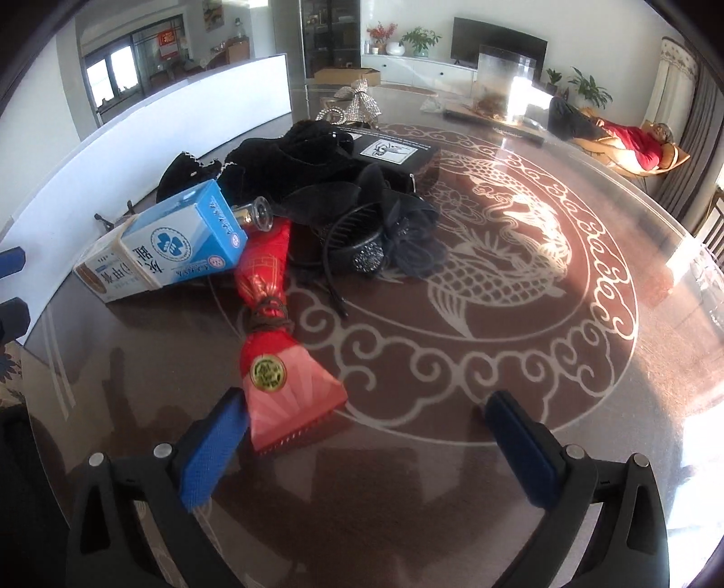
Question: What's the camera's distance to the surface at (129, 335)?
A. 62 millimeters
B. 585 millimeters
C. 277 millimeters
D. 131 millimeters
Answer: D. 131 millimeters

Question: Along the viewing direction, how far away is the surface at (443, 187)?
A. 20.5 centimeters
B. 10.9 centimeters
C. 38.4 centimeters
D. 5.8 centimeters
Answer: A. 20.5 centimeters

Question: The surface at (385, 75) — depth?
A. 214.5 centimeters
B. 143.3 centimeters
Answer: A. 214.5 centimeters

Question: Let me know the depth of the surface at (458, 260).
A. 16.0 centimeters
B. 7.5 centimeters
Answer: A. 16.0 centimeters

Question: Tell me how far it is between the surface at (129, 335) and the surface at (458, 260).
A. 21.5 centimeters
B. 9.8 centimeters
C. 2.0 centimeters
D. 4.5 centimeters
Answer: A. 21.5 centimeters

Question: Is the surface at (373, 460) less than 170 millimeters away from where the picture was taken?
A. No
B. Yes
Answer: B. Yes

